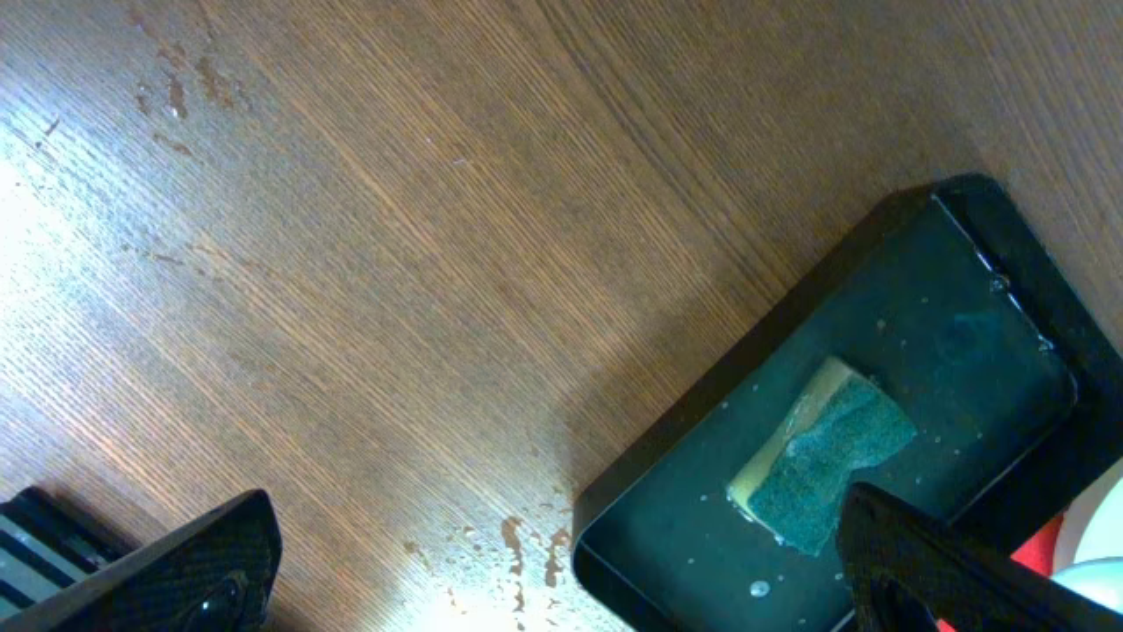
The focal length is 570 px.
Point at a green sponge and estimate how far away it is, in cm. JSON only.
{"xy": [825, 455], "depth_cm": 29.2}
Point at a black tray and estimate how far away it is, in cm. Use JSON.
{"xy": [957, 283], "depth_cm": 30.5}
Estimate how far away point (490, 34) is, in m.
0.26
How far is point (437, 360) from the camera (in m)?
0.28
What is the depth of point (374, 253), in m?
0.27
